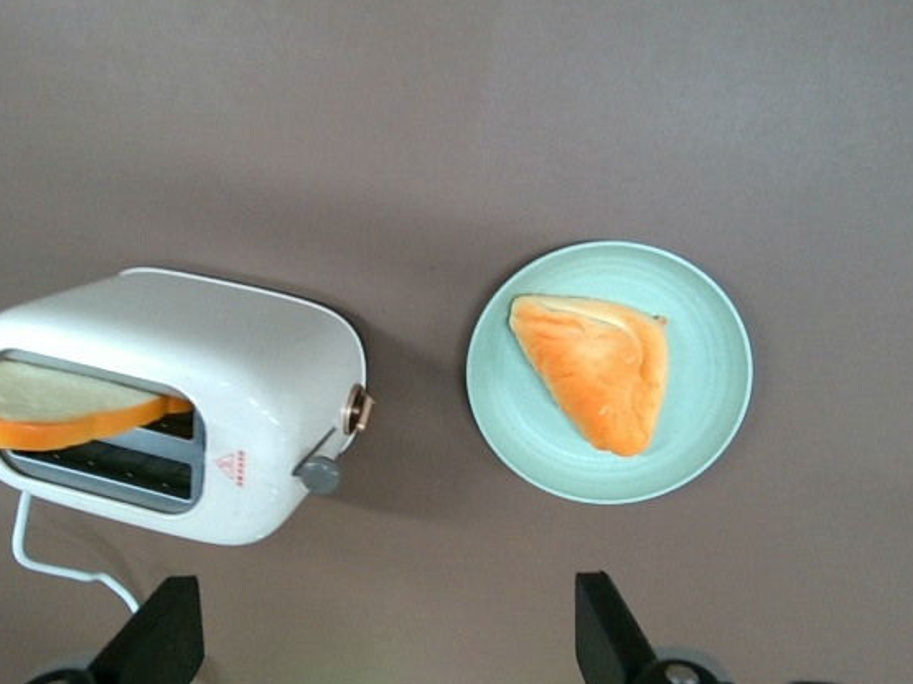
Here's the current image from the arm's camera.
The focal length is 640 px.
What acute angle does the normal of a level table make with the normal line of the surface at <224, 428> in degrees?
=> 0°
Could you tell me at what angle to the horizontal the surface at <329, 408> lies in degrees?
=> 89°
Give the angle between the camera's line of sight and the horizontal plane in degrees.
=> 72°
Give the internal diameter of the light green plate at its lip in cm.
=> 18.3 centimetres
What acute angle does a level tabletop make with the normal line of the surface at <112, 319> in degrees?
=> 4°
